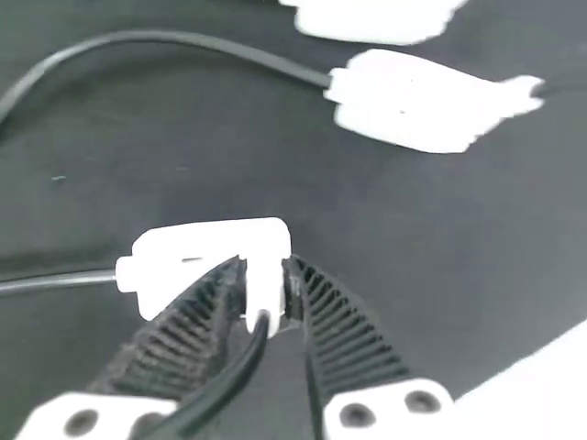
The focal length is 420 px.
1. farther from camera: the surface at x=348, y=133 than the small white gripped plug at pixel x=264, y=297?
Yes
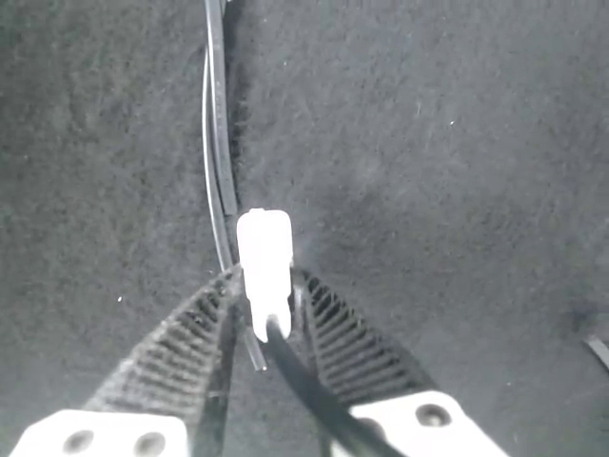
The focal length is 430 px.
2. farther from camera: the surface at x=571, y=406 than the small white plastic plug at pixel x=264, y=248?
Yes
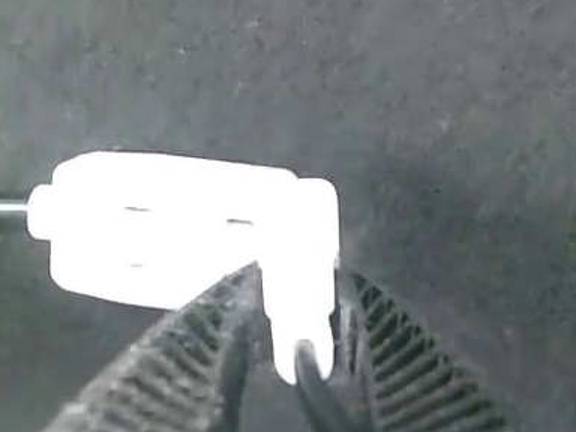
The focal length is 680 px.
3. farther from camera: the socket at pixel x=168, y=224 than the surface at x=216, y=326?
Yes
